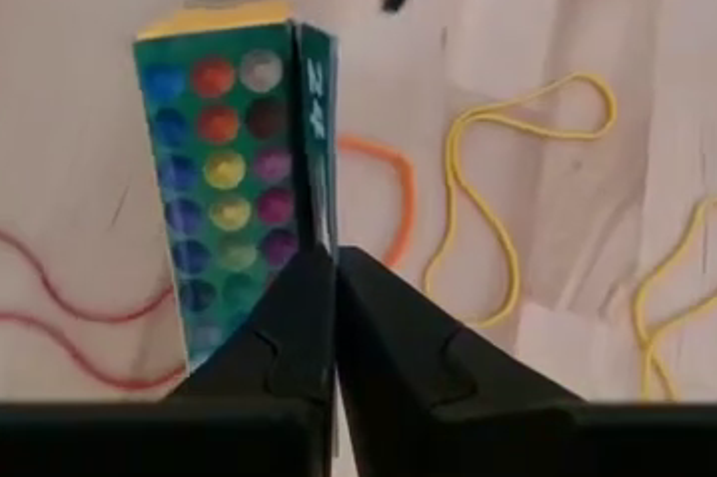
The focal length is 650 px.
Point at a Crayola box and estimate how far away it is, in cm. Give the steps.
Location: (236, 64)
Edge pixels: (161, 186), (334, 157)
Size in pixels = √((334 − 161)² + (186 − 157)²) = 175 px
Actual size ≈ 3.1 cm
Distance from the camera = focal length × actual size ÷ size in pixels = 650 × 3.1 ÷ 175 = 11.5 cm
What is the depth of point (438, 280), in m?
0.25
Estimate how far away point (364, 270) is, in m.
0.09
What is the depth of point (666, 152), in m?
0.28
